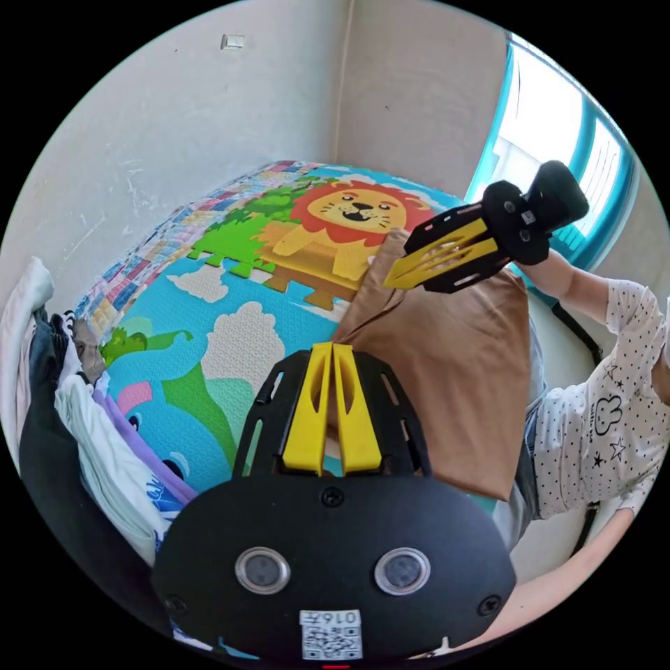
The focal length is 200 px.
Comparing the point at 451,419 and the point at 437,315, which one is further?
the point at 437,315

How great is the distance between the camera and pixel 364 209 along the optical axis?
497mm

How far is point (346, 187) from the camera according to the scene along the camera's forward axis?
1.921 feet

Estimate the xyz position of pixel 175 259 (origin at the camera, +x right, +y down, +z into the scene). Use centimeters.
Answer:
(-43.1, -21.7, 39.0)

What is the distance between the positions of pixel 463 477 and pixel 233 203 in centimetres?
92.6

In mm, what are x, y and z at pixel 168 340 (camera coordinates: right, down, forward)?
(-304, 0, 277)

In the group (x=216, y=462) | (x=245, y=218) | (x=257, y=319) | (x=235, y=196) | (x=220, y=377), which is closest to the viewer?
(x=216, y=462)

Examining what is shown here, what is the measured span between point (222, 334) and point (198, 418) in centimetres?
13.7

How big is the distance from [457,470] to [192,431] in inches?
14.28

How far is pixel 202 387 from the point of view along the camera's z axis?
246 millimetres

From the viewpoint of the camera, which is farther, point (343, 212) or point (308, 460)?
point (343, 212)

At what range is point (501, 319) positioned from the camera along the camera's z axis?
0.304 meters

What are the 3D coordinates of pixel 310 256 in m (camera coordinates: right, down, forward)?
(-0.054, -0.173, 0.380)

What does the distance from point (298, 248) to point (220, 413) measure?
0.348 m

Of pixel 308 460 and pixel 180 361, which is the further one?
pixel 180 361

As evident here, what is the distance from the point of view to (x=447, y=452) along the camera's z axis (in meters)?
0.203

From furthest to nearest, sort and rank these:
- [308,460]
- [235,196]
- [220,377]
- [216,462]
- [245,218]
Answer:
[235,196] → [245,218] → [220,377] → [216,462] → [308,460]

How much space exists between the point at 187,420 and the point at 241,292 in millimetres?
237

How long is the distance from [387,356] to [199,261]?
46.4 cm

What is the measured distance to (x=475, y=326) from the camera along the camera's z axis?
0.293 meters

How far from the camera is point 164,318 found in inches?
11.77

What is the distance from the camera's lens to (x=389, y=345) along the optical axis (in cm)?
26.2

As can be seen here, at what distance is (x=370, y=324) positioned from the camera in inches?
10.92
